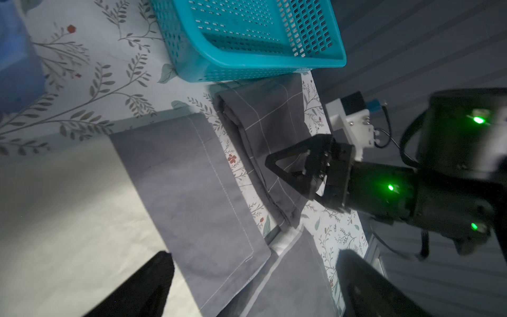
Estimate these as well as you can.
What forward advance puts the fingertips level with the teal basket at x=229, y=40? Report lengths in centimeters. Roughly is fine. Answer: 29
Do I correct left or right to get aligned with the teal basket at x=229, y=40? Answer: left
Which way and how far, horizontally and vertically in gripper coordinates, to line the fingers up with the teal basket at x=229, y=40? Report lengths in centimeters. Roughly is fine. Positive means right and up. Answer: [-4, 12]
